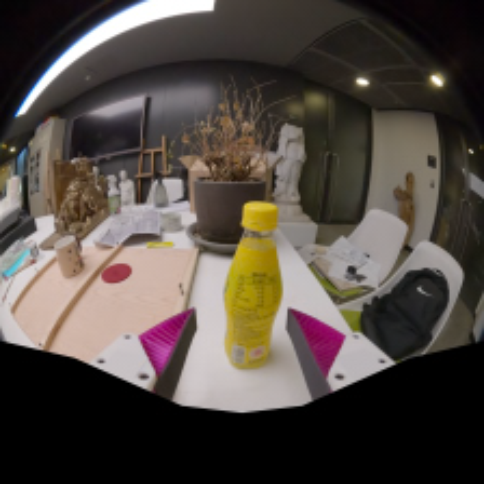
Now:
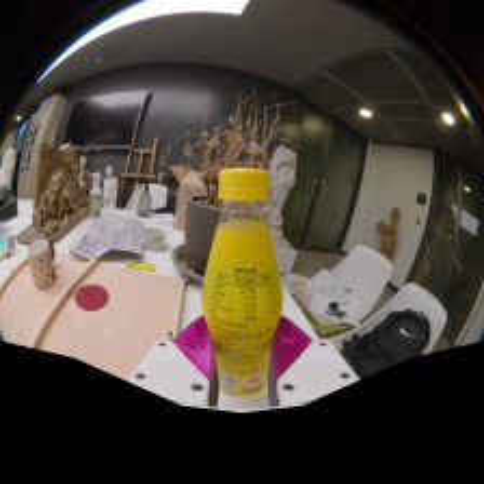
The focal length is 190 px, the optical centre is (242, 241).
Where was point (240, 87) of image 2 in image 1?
[236, 75]
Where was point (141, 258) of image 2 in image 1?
[160, 238]
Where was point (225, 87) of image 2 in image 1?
[220, 77]
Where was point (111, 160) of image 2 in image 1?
[123, 165]
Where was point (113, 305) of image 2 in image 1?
[135, 276]
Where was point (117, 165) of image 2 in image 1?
[130, 168]
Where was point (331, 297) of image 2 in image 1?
[350, 262]
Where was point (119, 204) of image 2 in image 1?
[138, 201]
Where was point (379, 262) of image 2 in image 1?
[393, 223]
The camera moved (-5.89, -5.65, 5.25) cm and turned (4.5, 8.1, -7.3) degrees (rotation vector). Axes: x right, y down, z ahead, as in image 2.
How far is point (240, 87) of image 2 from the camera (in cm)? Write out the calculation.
In image 1: (236, 75)
Lens distortion: too large to triangulate
Depth by eye ≈ 203.3 cm
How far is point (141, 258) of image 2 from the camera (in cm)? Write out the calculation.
In image 1: (160, 238)
Lens distortion: too large to triangulate
Depth by eye ≈ 52.9 cm
